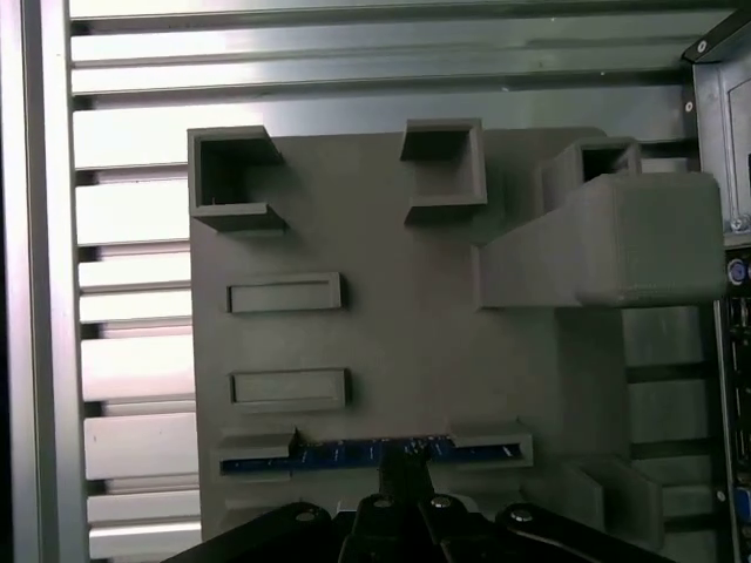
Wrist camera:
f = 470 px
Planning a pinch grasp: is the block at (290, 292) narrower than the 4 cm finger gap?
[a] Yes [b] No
[a] Yes

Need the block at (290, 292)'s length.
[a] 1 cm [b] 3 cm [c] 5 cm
[c] 5 cm

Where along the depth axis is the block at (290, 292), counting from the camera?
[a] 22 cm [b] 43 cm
[a] 22 cm

